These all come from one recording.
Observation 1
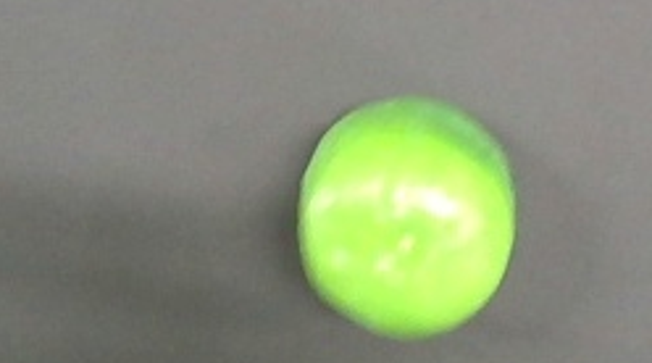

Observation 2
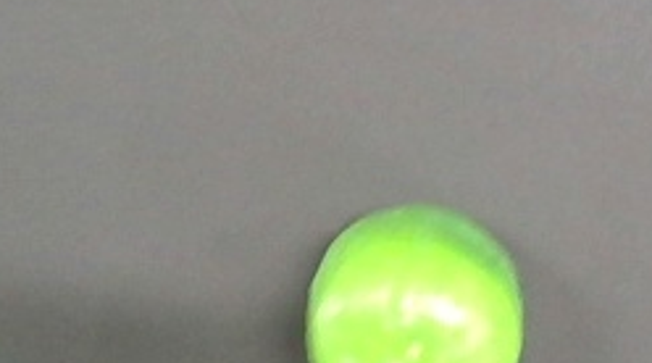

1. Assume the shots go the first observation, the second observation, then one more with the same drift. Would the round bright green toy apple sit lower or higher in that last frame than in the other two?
lower
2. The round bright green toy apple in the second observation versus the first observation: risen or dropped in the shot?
dropped
